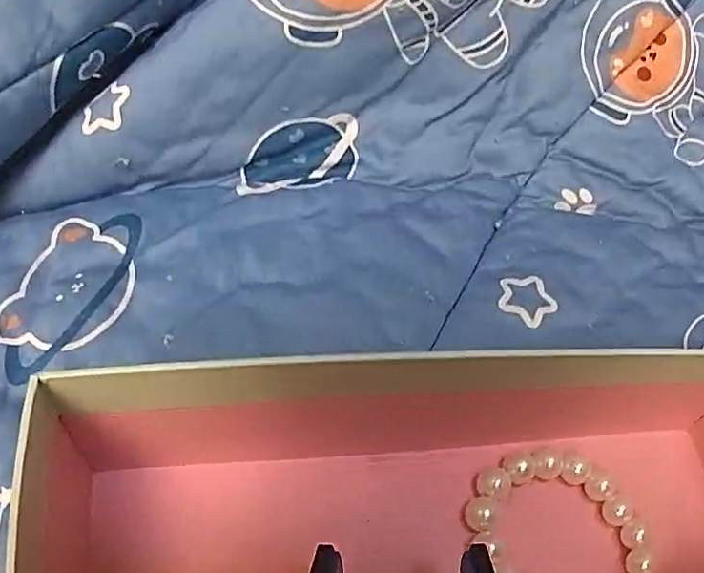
Taking depth into account, what's the distance between pixel <65, 77> and pixel <163, 64>? (in centimeters) Spell it out.

four centimetres

From the camera's point of view, is pixel <65, 77> or pixel <660, 301> farther away?

pixel <660, 301>

What's the length of the vector from pixel <261, 523> to pixel <541, 241>? (in centimeters) Spell it out.

fifteen centimetres

Looking at this photo, what's the depth of pixel <261, 523>? (in centimeters) Spell it out.

fourteen centimetres

